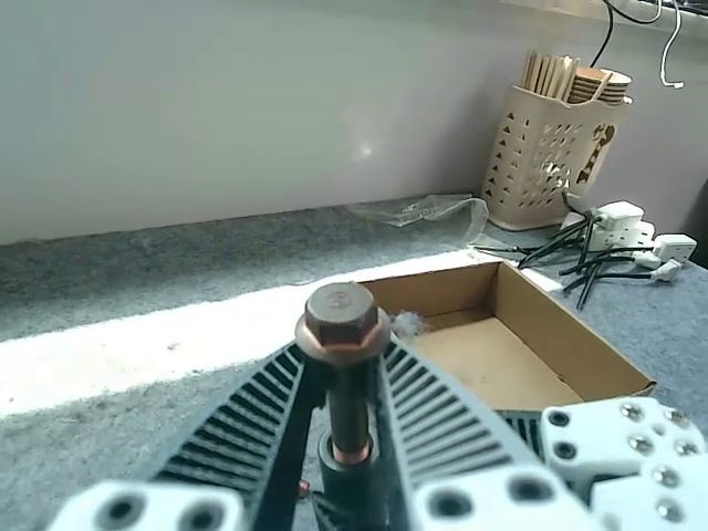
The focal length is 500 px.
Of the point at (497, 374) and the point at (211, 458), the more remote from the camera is the point at (497, 374).
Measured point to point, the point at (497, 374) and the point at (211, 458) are 32.1 centimetres apart.
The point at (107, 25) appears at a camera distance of 38.4 centimetres.
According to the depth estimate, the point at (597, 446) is 12.6 centimetres from the camera.
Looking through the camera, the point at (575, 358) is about 36.8 centimetres away.
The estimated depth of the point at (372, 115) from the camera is 54.5 centimetres.
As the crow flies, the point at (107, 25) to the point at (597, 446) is 42.5 centimetres.
